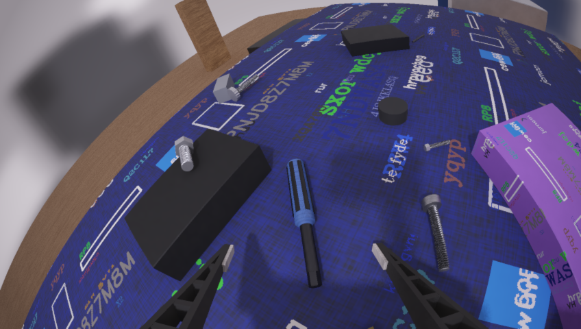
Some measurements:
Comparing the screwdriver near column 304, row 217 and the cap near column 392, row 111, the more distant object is the cap.
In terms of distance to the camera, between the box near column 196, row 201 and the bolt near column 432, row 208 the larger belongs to the box.
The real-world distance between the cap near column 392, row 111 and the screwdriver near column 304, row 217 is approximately 5.5 in.
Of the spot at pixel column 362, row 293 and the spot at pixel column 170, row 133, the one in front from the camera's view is the spot at pixel column 362, row 293.
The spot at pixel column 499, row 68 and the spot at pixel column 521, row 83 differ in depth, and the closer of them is the spot at pixel column 521, row 83.
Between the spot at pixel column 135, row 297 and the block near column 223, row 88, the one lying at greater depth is the block near column 223, row 88.
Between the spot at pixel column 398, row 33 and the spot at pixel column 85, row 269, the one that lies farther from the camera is the spot at pixel column 398, row 33.
